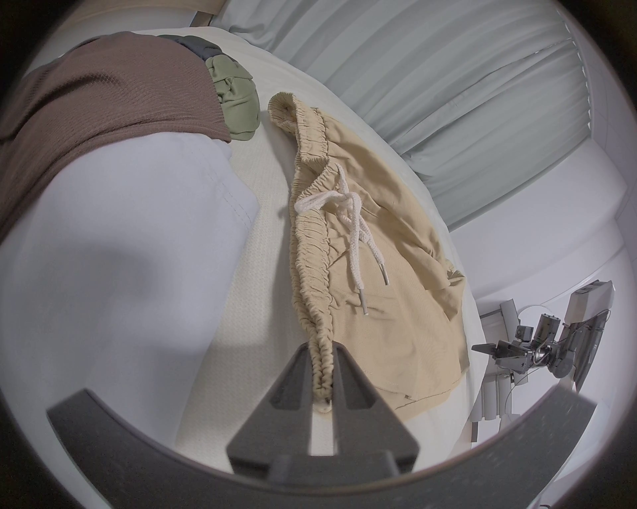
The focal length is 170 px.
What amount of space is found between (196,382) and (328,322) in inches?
2.98

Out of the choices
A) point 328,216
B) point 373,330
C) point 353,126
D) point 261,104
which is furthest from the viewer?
point 353,126

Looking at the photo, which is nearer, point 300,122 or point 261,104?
point 300,122

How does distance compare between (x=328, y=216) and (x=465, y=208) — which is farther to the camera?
(x=465, y=208)

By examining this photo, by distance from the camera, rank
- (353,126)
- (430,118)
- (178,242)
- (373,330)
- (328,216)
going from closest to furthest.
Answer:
1. (178,242)
2. (373,330)
3. (328,216)
4. (353,126)
5. (430,118)

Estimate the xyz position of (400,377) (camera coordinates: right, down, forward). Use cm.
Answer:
(6.8, 10.3, 11.6)

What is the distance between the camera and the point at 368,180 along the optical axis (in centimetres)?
17.4

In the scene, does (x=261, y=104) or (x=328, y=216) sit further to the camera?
(x=261, y=104)

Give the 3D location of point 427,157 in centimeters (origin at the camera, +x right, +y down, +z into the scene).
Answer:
(85.4, -76.4, 109.8)

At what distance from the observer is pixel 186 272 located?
62mm

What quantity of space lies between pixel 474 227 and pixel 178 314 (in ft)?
7.852

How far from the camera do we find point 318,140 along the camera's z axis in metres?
0.147

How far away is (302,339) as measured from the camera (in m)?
0.103

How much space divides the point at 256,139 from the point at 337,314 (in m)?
0.188

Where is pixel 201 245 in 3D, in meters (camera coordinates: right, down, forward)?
(-0.055, -0.005, 0.072)

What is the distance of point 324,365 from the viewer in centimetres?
7.0

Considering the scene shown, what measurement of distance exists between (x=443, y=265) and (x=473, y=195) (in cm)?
184.7

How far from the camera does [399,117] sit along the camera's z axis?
2.969 feet

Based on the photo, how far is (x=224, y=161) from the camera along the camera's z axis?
9.2cm

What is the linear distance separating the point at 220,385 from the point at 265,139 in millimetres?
220

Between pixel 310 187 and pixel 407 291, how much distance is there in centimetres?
16.4

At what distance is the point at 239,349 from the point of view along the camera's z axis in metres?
0.079

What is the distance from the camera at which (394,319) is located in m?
0.142
